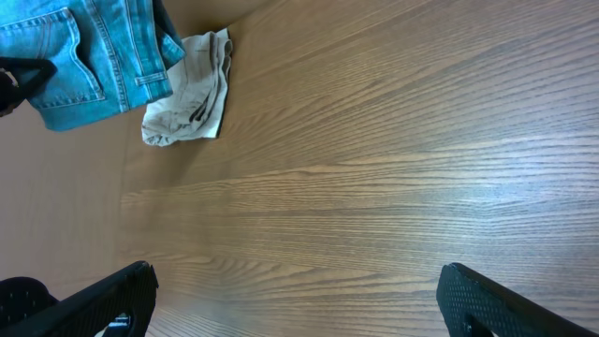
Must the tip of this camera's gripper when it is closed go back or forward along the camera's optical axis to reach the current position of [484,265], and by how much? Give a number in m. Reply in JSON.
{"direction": "forward", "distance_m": 0.249}

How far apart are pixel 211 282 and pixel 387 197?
0.408 metres

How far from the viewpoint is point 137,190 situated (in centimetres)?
87.9

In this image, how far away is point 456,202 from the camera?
37.2 cm

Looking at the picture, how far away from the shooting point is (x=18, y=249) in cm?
75.3

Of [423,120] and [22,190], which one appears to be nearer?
[423,120]

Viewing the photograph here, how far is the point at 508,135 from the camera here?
351mm

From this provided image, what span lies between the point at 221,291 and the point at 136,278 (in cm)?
56.8

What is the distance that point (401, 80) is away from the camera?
0.442 meters

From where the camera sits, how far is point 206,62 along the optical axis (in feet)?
2.327

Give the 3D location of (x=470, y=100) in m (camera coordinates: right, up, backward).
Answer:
(0.220, 0.084, -0.381)

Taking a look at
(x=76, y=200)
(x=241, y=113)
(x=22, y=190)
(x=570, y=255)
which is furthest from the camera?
(x=76, y=200)

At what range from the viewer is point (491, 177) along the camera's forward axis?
1.160 feet

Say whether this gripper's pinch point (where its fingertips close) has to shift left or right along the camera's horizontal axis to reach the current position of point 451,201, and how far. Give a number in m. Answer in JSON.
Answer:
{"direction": "right", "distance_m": 0.193}

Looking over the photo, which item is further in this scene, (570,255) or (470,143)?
(470,143)

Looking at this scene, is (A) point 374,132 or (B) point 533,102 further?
(A) point 374,132

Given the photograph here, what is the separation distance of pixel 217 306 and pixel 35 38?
54.1 centimetres

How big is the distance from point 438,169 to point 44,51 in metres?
0.589

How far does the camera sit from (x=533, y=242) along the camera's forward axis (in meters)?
0.321

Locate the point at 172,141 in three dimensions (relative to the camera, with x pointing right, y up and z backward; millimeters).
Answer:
(-315, 64, -770)

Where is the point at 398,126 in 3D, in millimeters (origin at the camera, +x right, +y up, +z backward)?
(145, 57, -433)

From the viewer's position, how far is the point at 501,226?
34.1cm

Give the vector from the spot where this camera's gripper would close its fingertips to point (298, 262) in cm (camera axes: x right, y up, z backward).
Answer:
(0.2, -12.3, -40.5)

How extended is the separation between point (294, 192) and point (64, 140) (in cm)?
73.9

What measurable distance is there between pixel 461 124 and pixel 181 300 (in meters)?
0.655

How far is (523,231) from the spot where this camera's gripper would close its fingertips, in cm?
34.1

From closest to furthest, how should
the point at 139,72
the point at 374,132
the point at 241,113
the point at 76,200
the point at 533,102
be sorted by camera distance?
the point at 533,102 → the point at 374,132 → the point at 139,72 → the point at 241,113 → the point at 76,200
